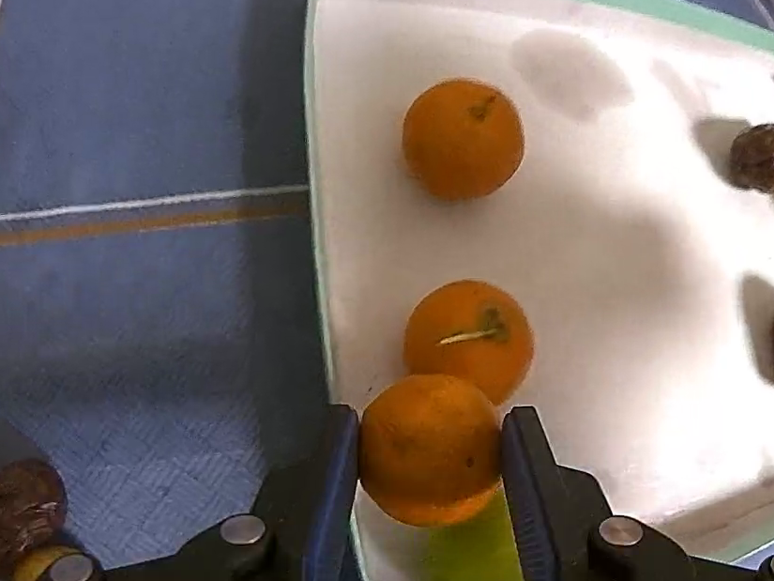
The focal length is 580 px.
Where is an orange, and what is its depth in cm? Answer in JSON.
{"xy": [426, 445], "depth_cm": 11.2}
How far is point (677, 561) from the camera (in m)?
0.066
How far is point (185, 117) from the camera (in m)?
0.173
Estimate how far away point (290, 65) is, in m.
0.191
